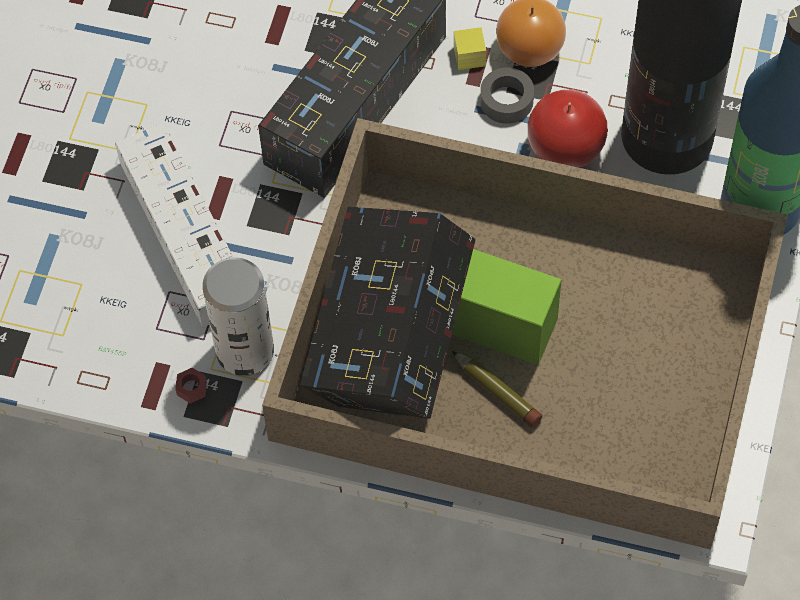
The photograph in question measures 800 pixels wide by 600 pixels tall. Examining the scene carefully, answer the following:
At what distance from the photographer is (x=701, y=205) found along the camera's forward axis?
2019 millimetres

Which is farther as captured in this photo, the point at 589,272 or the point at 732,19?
the point at 589,272

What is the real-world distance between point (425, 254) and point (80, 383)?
34.9cm

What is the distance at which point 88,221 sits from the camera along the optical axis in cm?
210.9

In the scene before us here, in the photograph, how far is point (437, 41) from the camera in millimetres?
2180

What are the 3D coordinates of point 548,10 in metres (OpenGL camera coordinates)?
(0.141, 0.275, -2.139)

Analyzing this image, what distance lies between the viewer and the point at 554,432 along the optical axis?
199.8cm

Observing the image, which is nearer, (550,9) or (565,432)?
(565,432)

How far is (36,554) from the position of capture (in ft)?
9.006

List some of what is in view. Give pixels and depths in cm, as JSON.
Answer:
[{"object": "nut", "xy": [194, 393], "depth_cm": 201.0}, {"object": "can", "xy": [238, 316], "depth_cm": 192.4}]

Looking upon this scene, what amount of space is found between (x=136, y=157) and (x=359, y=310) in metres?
0.300

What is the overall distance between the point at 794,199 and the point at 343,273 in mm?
418

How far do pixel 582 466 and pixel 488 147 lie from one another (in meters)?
0.304

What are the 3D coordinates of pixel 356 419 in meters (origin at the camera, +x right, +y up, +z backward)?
(-0.037, -0.102, -1.928)

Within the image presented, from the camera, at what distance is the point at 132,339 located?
2.051m

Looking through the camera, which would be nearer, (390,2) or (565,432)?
(565,432)

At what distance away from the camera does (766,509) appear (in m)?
2.755

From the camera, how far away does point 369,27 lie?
211.8 centimetres
